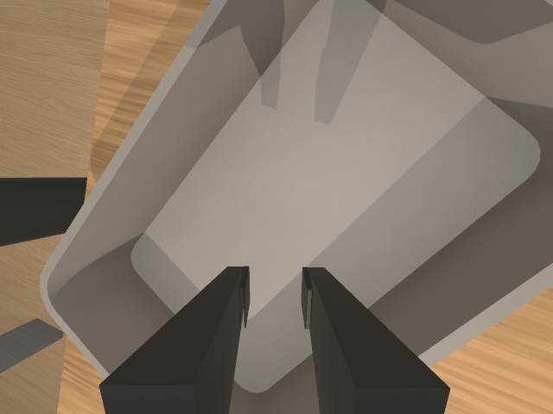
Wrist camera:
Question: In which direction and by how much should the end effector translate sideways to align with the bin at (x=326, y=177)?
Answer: right by 3.4 centimeters

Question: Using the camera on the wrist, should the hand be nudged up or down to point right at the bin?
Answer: up

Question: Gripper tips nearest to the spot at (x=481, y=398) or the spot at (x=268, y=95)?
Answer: the spot at (x=268, y=95)

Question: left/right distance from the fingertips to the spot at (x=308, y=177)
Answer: right by 2.2 centimeters

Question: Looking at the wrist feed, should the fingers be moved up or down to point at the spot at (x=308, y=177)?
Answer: up

